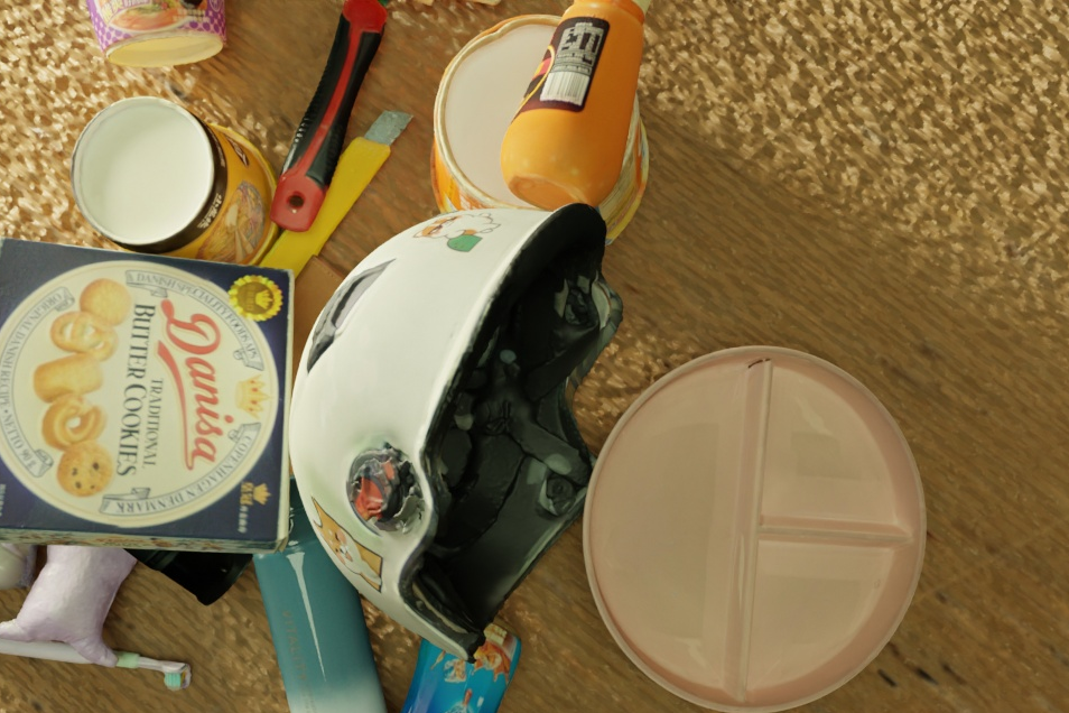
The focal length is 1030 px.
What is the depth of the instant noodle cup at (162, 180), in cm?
68.1
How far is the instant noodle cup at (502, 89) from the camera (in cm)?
65.5
